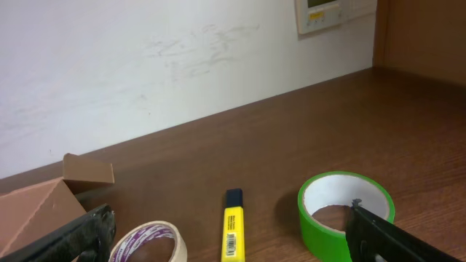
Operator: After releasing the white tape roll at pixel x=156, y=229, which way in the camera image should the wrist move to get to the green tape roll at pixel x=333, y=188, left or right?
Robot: right
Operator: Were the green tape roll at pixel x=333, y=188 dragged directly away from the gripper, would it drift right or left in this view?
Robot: right
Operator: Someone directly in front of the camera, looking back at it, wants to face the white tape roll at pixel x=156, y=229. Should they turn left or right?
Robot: right
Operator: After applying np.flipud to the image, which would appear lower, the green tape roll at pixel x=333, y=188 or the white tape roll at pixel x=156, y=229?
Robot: the green tape roll
